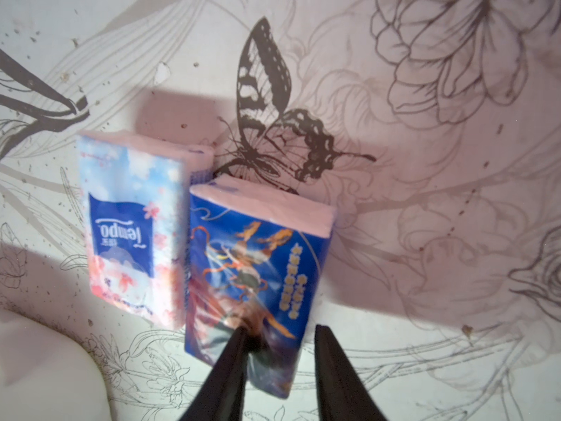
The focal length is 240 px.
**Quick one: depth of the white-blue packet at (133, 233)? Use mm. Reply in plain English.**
About 95 millimetres from the camera.

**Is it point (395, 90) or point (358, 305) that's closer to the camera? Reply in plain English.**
Point (395, 90) is closer.

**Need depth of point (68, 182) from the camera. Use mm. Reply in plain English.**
Estimated at 144 millimetres.

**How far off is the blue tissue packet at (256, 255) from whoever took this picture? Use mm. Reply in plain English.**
79 millimetres.

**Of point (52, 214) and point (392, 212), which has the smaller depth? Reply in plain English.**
Point (392, 212), it seems.

